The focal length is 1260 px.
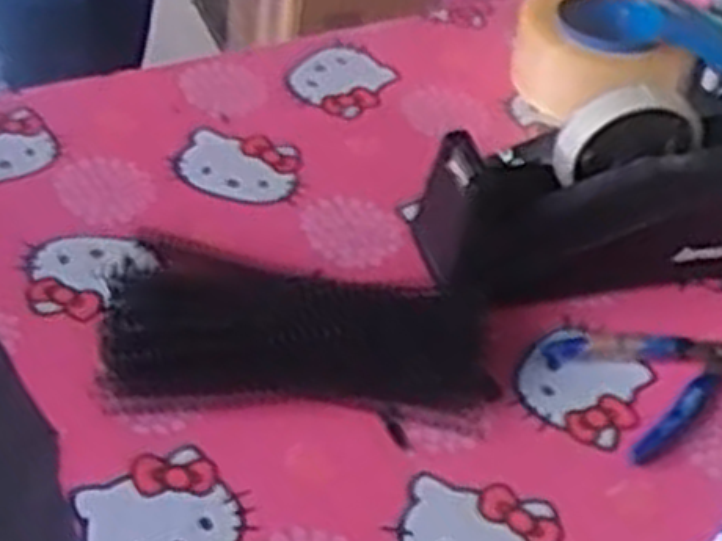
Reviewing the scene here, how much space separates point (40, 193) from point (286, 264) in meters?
0.174

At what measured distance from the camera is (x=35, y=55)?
1.280m

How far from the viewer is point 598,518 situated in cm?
66.6

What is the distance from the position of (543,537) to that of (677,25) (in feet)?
1.538

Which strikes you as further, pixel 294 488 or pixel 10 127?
pixel 10 127

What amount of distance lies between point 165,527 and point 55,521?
0.055 m

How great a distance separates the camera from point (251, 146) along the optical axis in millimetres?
871

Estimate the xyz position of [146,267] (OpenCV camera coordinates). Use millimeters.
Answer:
(-132, -2, 768)

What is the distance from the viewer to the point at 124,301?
73.7 cm

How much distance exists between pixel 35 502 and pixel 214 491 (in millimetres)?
91

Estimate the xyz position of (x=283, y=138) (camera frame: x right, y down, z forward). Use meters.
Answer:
(-0.055, -0.094, 0.892)

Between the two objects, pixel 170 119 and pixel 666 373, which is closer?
pixel 666 373

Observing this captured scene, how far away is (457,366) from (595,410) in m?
0.081

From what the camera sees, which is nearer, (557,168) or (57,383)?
(57,383)

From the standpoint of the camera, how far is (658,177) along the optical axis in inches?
29.73

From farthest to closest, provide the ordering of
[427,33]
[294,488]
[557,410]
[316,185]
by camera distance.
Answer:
[427,33] > [316,185] > [557,410] > [294,488]

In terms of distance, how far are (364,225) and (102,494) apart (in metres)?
0.264

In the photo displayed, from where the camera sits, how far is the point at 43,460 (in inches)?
25.60

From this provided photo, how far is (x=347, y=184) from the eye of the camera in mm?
850

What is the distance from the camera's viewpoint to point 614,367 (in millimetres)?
744

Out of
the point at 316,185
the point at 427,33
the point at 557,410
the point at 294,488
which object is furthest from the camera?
the point at 427,33

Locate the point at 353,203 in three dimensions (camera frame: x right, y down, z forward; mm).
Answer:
(-5, -45, 837)

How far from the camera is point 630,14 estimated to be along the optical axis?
0.961 metres
